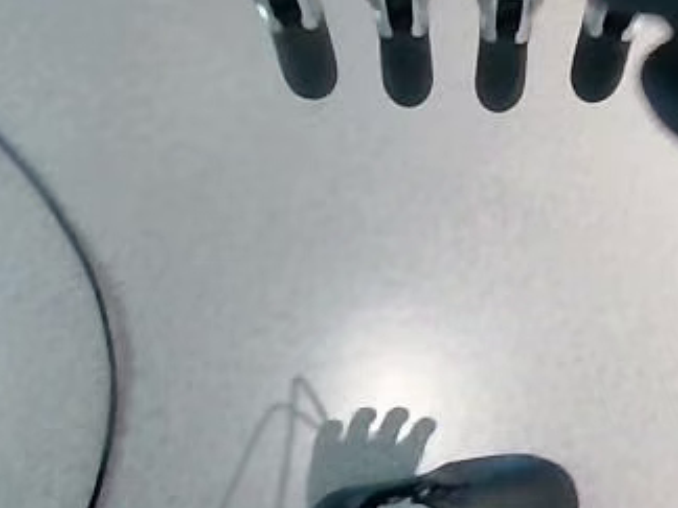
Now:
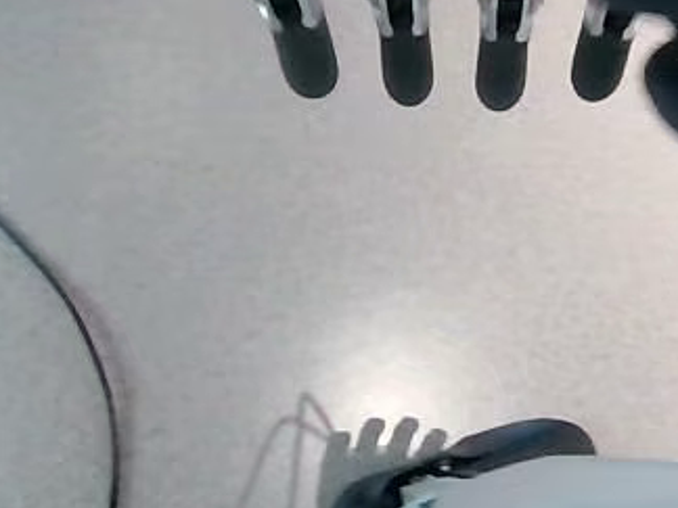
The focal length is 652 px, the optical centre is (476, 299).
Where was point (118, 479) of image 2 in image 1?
[113, 453]
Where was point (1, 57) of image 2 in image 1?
[65, 32]
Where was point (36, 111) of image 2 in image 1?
[90, 89]
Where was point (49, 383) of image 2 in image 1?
[63, 351]
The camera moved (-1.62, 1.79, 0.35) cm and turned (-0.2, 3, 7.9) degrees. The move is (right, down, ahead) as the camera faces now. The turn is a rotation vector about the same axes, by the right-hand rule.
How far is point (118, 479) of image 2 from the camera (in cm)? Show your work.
Match in image 1: (113, 453)
Lens distortion: small
Corrected for the turn = (113, 453) rotated by (0.2, -3, -7.9) degrees = (93, 507)
Shift in y = 507 - 479 = 28 px
Pixels from centre = 507 - 299 = 208 px
Depth = (focal length * move down - pixels from centre * move ahead) / shift = (652 * 1.79 - 208 * 0.35) / 28 = (1167.08 - 72.8) / 28 = 1094.28 / 28 = 39.1 cm
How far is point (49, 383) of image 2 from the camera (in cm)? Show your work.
Match in image 1: (63, 351)
Lens distortion: small
Corrected for the turn = (63, 351) rotated by (0.2, -3, -7.9) degrees = (25, 411)
Shift in y = 411 - 383 = 28 px
Pixels from centre = 411 - 299 = 112 px
Depth = (focal length * move down - pixels from centre * move ahead) / shift = (652 * 1.79 - 112 * 0.35) / 28 = (1167.08 - 39.2) / 28 = 1127.88 / 28 = 40.3 cm
